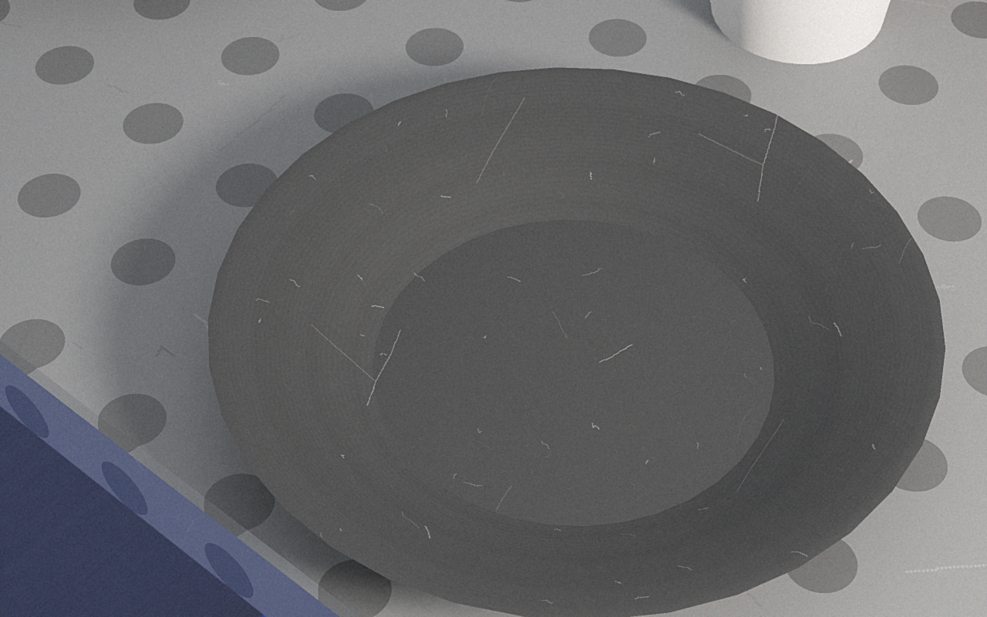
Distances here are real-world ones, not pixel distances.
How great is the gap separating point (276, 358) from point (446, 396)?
4.0cm

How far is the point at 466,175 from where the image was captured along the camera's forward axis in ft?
1.642

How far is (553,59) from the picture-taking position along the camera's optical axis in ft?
1.794

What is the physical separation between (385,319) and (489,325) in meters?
0.025

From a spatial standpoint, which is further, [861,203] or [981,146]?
[981,146]

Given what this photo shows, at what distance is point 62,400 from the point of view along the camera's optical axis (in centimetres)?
47.0

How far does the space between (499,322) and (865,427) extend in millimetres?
92

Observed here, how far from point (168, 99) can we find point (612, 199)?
0.127 meters

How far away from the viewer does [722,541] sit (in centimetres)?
42.2

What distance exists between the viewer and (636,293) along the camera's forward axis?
1.584 feet

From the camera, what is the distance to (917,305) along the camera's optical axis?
45.6 cm

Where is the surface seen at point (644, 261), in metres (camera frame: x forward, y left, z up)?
(0.490, -0.037, 0.012)

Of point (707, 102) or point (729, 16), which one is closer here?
point (707, 102)

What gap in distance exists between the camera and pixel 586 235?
0.496 metres

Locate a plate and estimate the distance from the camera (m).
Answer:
[576, 343], 0.472 m

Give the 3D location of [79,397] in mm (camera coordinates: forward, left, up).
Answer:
(468, 97, -21)

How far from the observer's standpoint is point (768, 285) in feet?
1.577

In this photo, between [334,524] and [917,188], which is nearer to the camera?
[334,524]
